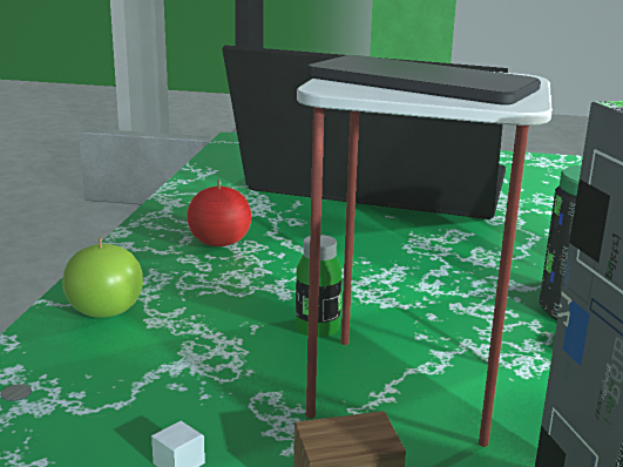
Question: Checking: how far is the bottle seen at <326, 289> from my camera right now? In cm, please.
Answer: Around 71.5 cm.

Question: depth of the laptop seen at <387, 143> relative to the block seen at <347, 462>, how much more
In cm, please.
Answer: Around 50.9 cm.

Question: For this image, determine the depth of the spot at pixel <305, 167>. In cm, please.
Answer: Around 107.4 cm.

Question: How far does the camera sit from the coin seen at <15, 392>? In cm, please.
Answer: Around 63.5 cm.

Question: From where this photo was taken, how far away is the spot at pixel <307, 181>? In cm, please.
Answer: Around 108.9 cm.

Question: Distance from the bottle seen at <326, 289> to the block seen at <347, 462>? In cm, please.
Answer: Around 23.5 cm.

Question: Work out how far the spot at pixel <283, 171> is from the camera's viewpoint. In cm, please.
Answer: Around 109.1 cm.

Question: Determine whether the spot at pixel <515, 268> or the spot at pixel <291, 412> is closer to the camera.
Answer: The spot at pixel <291, 412>.

